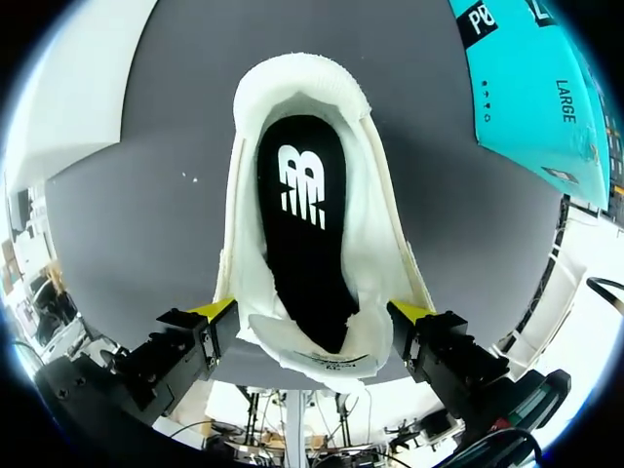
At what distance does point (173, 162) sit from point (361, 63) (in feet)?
0.660

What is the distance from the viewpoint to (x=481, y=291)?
0.762 feet

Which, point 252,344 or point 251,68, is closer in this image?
point 251,68

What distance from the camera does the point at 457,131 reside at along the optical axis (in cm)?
16.1

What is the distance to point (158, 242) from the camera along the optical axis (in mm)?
186

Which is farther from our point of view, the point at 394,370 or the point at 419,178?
the point at 394,370

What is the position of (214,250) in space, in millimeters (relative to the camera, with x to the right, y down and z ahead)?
(-100, 20, 191)

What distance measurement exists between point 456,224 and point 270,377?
345mm

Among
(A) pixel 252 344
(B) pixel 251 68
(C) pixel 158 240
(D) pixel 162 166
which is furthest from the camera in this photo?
(A) pixel 252 344

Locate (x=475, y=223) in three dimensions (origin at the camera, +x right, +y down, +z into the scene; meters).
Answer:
(0.196, -0.008, 0.195)

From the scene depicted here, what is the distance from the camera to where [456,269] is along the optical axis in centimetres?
21.4

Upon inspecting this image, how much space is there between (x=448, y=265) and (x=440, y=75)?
0.220 metres

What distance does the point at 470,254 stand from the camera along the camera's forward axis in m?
0.208

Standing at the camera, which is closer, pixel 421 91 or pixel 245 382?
pixel 421 91

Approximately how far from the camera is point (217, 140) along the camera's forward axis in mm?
158

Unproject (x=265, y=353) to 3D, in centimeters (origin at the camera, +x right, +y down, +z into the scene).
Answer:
(-6.6, 16.9, 24.2)

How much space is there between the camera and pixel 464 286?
0.736 ft

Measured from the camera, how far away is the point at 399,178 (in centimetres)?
17.6

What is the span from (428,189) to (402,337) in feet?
0.496

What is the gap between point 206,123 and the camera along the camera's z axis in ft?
0.498

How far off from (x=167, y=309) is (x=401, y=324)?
284mm

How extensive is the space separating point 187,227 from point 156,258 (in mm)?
70

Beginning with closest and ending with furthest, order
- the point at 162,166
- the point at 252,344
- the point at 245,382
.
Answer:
the point at 162,166, the point at 252,344, the point at 245,382
